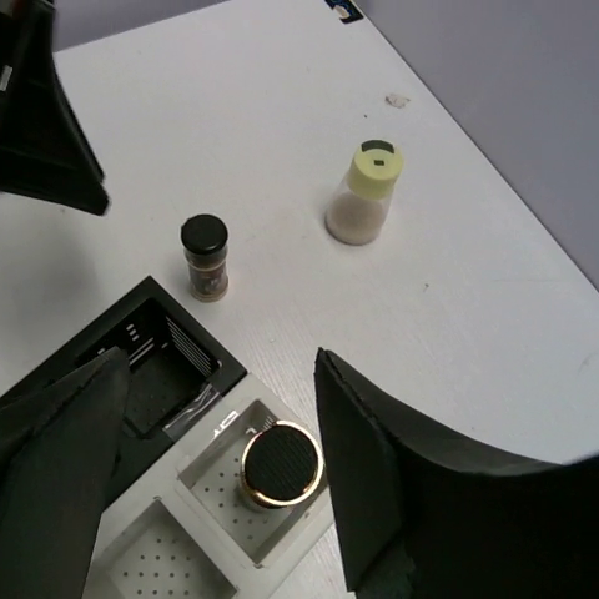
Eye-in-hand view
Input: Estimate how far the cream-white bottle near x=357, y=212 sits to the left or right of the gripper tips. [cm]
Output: 12.1 centimeters right
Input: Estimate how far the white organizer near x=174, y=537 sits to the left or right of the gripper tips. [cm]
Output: 5.0 centimeters left
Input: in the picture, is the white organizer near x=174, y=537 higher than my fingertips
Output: no
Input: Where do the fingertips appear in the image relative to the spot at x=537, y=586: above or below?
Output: above
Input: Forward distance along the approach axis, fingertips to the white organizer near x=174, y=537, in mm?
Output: 22 millimeters
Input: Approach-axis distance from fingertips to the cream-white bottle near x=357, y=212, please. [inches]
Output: 12.0 inches
